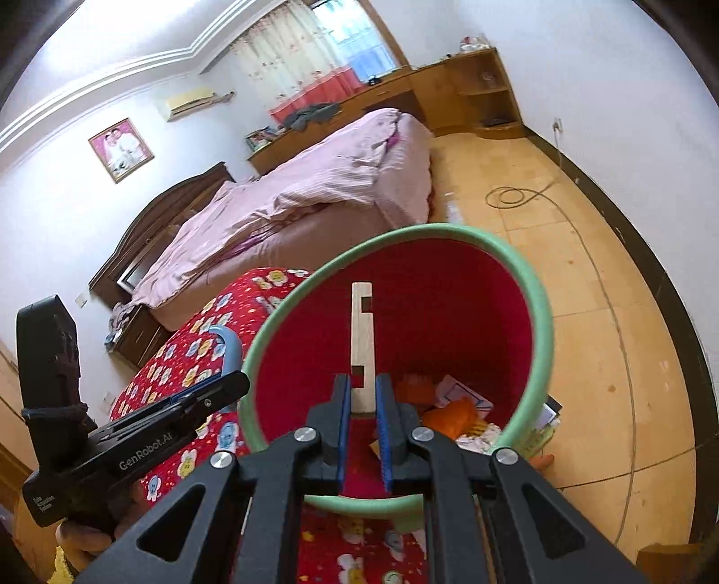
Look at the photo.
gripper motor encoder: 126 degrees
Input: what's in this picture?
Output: a handheld gripper holds a small notched piece of wood over a red bin with a green rim, in a bedroom with a pink-covered bed and a wooden cabinet.
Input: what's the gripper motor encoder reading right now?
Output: it's reading 126 degrees.
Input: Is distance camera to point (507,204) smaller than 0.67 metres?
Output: Nope
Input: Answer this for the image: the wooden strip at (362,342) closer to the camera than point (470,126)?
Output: Yep
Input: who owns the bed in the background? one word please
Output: unknown
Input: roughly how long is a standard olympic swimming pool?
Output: an olympic pool is 50 meters long.
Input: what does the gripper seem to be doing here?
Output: putting something in a bin
